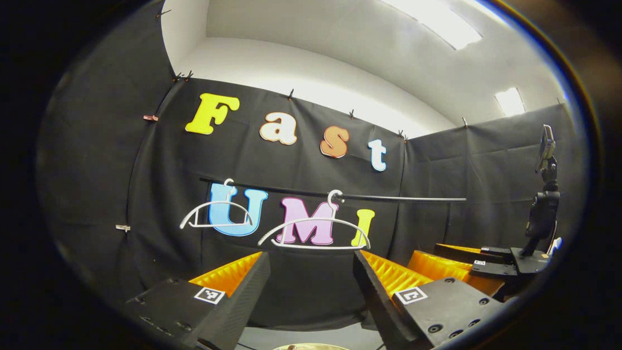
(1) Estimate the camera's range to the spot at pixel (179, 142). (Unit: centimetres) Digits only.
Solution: 80.0
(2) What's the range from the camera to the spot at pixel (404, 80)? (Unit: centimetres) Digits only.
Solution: 175.5
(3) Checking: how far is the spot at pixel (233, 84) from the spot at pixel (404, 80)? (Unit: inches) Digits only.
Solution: 78.9
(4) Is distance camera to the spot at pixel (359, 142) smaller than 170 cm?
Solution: Yes.
